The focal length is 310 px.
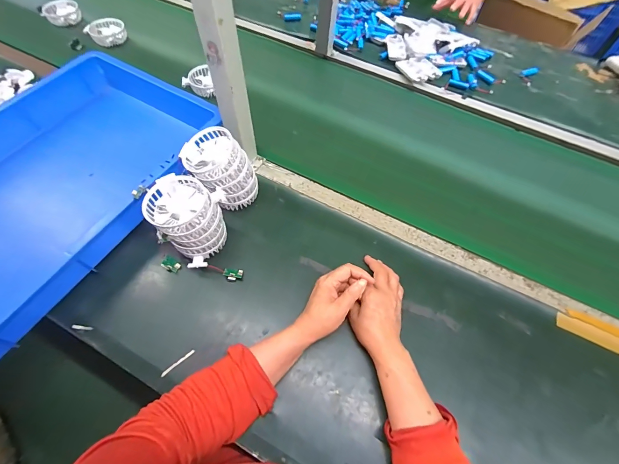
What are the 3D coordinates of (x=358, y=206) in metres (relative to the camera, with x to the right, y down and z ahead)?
(0.095, -0.049, 0.599)

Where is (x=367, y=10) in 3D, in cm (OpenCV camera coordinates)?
(17.1, -65.1, 90.9)

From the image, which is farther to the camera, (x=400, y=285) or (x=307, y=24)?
(x=307, y=24)

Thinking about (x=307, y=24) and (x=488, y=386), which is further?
(x=307, y=24)

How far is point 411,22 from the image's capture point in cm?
86.9

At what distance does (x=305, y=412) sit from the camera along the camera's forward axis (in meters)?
0.432

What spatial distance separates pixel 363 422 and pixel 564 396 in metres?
0.292

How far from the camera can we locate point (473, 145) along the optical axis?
0.756m

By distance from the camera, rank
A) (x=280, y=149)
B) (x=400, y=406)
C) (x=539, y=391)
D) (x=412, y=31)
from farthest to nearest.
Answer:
(x=412, y=31) → (x=280, y=149) → (x=539, y=391) → (x=400, y=406)

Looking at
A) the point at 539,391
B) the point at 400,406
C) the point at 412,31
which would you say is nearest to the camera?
the point at 400,406

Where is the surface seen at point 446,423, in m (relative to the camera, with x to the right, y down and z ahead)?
(0.171, 0.240, 0.387)

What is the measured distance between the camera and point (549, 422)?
428 millimetres

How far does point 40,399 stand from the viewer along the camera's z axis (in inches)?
37.08

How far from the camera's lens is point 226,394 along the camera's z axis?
0.391 metres

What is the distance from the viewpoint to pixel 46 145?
2.188ft

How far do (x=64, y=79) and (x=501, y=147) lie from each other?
3.262 ft

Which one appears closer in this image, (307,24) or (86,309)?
(86,309)

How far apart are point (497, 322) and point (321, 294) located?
11.45 inches

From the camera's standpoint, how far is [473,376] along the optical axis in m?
0.458

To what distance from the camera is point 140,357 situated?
46.1 centimetres

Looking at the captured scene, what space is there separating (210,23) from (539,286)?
64.9cm

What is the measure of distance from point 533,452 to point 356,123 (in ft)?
2.211

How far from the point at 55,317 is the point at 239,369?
12.58 inches
